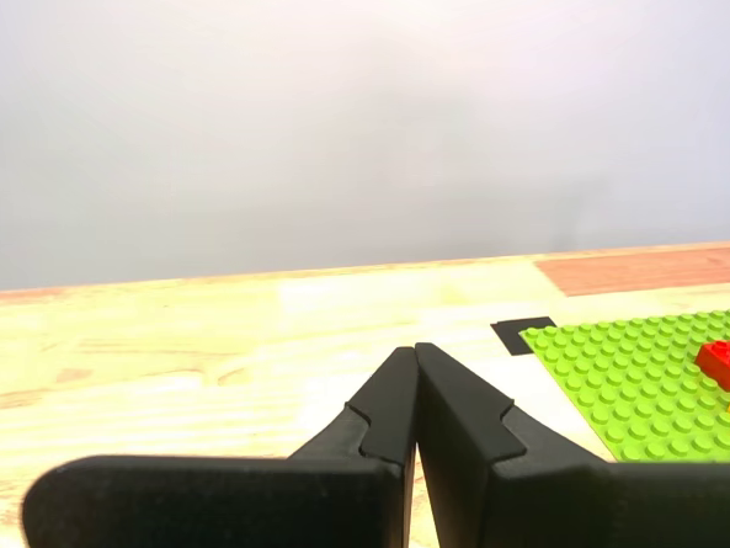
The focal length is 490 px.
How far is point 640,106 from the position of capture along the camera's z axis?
40.41 inches

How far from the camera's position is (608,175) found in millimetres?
1088

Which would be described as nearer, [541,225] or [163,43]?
[163,43]

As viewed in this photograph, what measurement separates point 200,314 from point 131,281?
68.4 cm

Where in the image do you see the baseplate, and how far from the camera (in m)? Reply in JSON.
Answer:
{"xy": [644, 384], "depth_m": 0.339}

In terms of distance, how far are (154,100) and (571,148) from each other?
847 millimetres

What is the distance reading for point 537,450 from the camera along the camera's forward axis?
0.197ft

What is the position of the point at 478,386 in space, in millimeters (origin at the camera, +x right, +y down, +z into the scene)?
(19, 19, 82)

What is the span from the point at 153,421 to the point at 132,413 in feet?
0.06

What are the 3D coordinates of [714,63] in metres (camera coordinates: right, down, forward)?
(0.738, -0.445, 1.009)

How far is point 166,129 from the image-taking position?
89.7cm

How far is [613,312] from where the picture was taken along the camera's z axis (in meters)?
0.43

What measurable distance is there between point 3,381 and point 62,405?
0.06 metres

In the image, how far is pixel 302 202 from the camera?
100.0 centimetres

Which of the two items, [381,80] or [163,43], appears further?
[381,80]

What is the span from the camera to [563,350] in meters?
0.38

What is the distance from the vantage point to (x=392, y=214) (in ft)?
3.43

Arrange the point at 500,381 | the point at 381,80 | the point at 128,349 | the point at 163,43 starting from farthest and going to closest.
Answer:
the point at 381,80 > the point at 163,43 > the point at 128,349 > the point at 500,381
